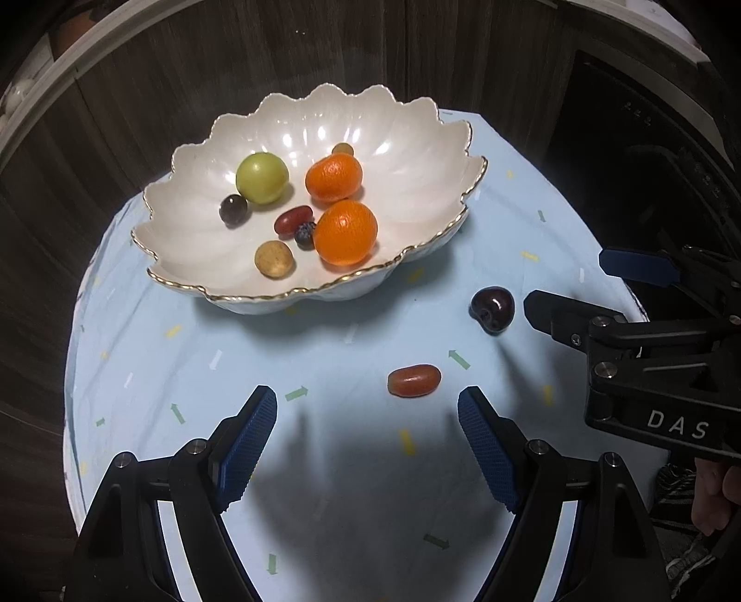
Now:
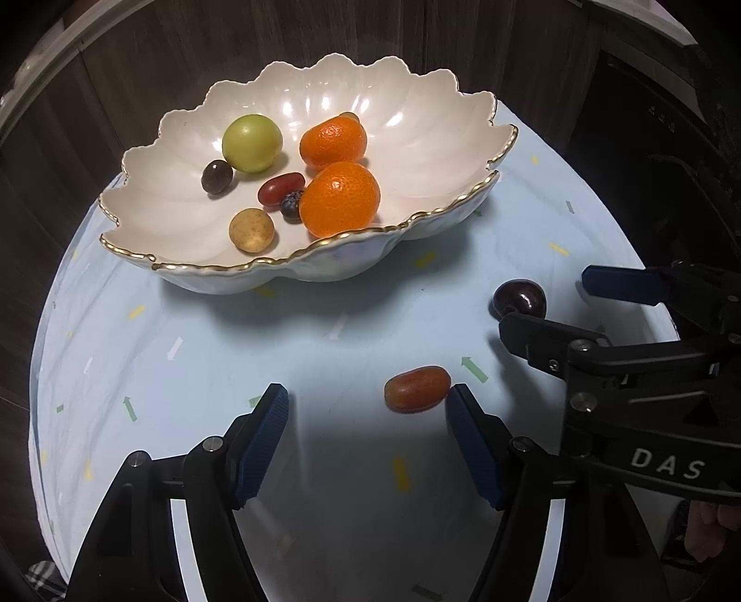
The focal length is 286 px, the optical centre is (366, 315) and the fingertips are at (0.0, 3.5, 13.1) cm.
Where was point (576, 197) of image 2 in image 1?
[547, 206]
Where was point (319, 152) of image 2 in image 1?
[323, 187]
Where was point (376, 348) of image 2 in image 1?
[380, 348]
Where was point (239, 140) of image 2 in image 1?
[251, 176]
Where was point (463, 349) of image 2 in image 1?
[450, 344]
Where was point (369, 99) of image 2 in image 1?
[360, 129]
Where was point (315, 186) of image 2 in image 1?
[326, 224]
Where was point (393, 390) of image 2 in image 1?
[395, 380]
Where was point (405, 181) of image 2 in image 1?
[395, 207]
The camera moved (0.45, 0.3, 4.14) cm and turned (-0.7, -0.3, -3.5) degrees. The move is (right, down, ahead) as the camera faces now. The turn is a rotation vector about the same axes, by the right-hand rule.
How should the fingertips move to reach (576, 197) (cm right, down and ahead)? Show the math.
Same point in image 1: (547, 206)
Lens distortion: too large to triangulate
Estimated depth ≈ 18.2 cm
Right of the camera ≈ 18.2 cm
Down from the camera ≈ -10.3 cm
Offset = (right, down, depth) - fingertips = (18.2, -10.3, 18.2) - (0.0, 3.5, 13.1) = (18.2, -13.8, 5.1) cm
Is that point where the fingertips would close? no
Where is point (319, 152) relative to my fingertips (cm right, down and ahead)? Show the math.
Same point in image 1: (323, 187)
Lens distortion: too large to triangulate
Estimated depth ≈ 16.6 cm
Right of the camera ≈ -3.2 cm
Down from the camera ≈ -10.9 cm
Offset = (right, down, depth) - fingertips = (-3.2, -10.9, 16.6) - (0.0, 3.5, 13.1) = (-3.2, -14.4, 3.5) cm
Is that point where the fingertips would close? no
